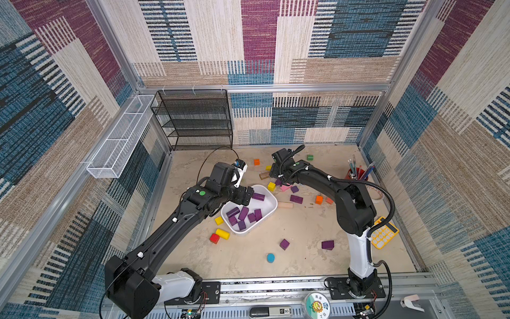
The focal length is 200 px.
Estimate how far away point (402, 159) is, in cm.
92.7
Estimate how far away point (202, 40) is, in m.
0.799
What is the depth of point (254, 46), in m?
0.821
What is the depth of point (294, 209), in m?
0.957
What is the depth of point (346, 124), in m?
1.167
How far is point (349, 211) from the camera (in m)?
0.534
